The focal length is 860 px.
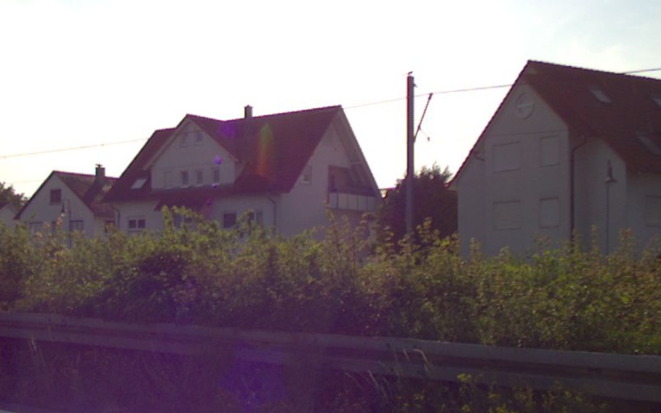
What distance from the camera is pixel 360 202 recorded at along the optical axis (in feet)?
185

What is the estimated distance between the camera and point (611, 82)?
4598 centimetres

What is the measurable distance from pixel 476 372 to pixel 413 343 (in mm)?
495

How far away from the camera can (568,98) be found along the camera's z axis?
138 feet

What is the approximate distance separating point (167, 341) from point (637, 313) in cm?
392

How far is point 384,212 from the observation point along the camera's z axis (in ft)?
198

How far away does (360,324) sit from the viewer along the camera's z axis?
689cm

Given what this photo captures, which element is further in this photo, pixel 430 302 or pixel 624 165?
pixel 624 165

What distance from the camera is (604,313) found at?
6701mm

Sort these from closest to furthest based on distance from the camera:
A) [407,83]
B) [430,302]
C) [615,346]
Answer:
[615,346]
[430,302]
[407,83]

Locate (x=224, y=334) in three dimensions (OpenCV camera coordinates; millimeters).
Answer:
(-926, 1082, 7379)

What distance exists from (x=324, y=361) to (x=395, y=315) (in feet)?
2.31

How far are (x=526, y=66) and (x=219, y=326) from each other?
38717 mm

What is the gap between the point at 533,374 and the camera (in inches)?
235

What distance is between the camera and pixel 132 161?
198 feet

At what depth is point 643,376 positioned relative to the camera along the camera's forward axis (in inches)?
227

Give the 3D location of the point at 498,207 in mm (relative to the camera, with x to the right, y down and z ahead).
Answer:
(7956, 74, 43856)

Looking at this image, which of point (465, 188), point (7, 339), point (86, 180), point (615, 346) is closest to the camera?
point (615, 346)

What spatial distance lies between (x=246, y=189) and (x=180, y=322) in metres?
43.6

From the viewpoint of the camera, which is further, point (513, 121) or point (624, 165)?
point (513, 121)

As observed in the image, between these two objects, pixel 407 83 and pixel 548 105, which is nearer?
pixel 407 83

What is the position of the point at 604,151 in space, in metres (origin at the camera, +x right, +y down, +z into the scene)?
(11.78, -2.30, 40.28)

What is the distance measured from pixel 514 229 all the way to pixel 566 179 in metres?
3.65
